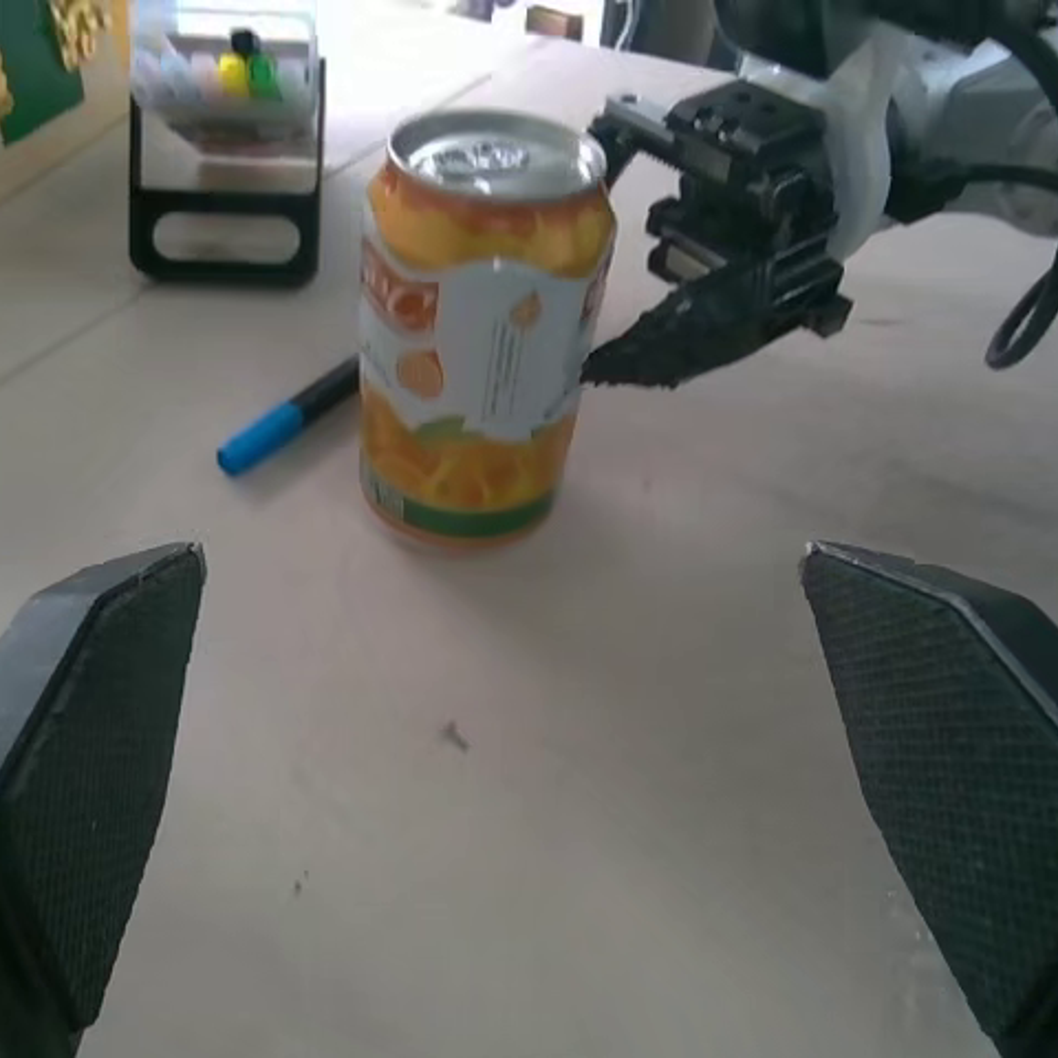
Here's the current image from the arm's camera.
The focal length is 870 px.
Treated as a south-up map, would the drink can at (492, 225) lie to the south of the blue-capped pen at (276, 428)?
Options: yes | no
yes

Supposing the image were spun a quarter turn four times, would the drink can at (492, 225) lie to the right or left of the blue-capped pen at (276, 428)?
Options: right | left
right

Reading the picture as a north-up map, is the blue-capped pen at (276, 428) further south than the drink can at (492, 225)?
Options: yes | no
yes

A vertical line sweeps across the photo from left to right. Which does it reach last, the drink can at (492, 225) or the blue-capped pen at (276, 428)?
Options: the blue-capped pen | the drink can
the drink can

